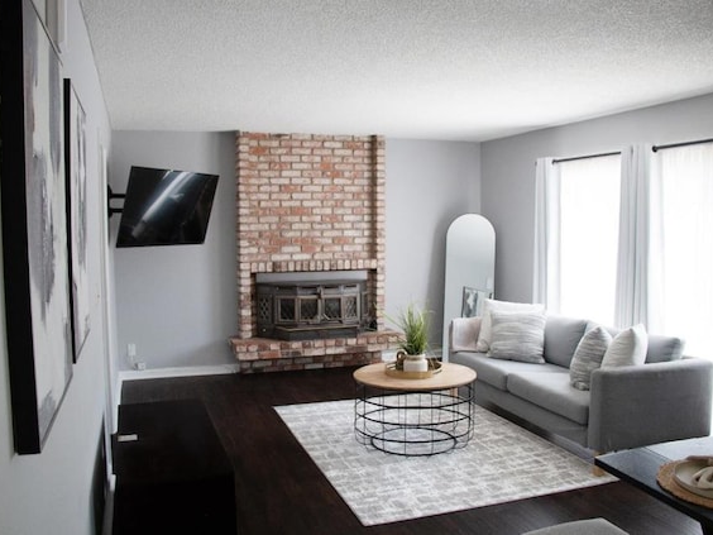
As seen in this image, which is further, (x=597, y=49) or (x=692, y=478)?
(x=597, y=49)

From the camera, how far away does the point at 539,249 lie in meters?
6.55

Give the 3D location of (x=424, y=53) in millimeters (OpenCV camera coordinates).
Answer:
(358, -1130, 3547)

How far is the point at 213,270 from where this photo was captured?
6758 millimetres

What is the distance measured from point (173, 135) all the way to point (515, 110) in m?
3.27

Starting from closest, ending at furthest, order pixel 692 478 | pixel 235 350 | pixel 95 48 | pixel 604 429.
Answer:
1. pixel 692 478
2. pixel 95 48
3. pixel 604 429
4. pixel 235 350

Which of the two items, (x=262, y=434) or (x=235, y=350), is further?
(x=235, y=350)

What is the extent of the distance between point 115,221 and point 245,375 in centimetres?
194

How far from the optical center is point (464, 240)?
7.32 metres

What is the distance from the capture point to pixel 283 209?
22.4 ft

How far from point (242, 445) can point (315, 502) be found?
1.09 metres

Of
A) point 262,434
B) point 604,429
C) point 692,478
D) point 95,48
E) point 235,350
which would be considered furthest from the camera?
point 235,350

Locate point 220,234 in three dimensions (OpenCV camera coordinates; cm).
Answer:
(-137, -33, 677)

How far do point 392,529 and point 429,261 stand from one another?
4469mm

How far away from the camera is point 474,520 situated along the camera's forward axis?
11.2ft

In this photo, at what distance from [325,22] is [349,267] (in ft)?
13.7

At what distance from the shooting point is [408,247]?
7434mm

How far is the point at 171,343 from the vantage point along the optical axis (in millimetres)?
6672

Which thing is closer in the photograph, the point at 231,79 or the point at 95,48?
the point at 95,48

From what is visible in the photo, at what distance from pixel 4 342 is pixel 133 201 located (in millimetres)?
4170

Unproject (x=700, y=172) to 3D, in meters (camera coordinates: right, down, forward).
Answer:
(2.45, -0.67, 4.77)

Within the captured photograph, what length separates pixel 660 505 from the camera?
11.6 feet

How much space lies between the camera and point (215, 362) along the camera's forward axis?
6832 mm
